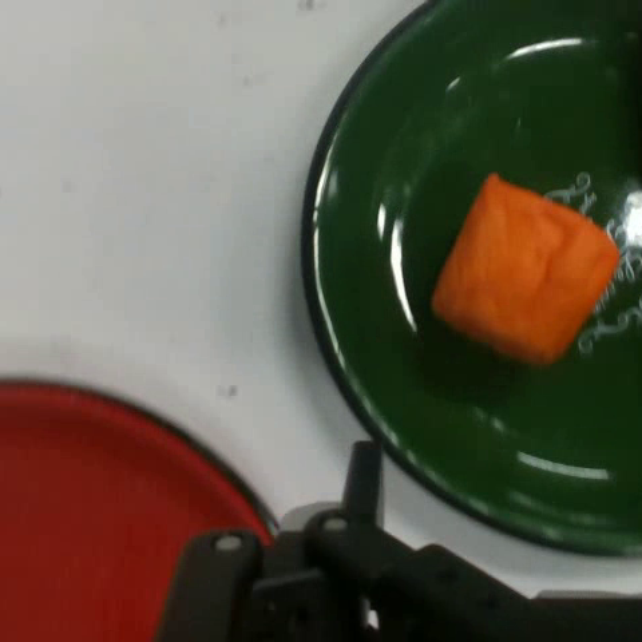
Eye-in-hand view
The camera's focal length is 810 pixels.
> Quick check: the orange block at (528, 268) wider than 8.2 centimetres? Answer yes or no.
No.
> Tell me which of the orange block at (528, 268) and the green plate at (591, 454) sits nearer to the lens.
The orange block.
